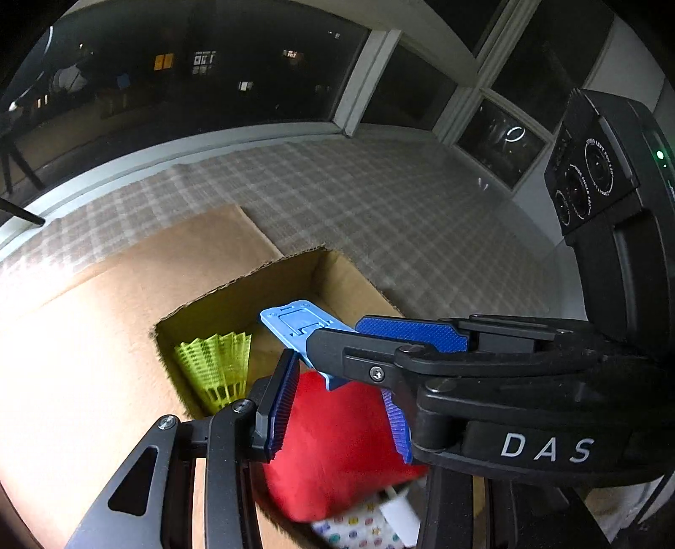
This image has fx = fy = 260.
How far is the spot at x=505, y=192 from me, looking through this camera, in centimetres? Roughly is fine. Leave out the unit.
92

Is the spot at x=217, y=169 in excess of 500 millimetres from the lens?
nope

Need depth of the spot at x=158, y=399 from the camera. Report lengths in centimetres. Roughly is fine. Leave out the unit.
15

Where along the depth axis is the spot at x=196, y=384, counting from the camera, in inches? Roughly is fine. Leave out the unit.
5

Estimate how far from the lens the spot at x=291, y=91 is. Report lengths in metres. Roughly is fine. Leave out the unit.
0.43

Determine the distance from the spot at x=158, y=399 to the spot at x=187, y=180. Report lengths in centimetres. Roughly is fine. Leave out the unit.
31

